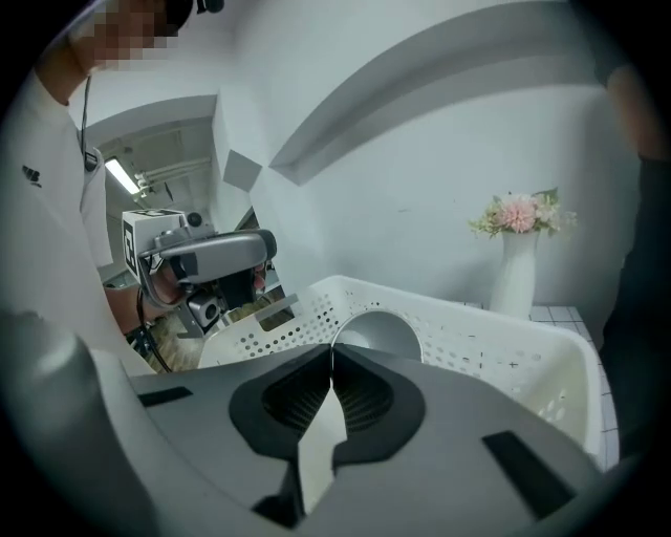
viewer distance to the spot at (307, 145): 70 cm
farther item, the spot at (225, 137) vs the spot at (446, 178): the spot at (225, 137)
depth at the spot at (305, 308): 29 cm
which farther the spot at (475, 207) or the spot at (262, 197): the spot at (262, 197)
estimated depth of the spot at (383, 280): 76 cm
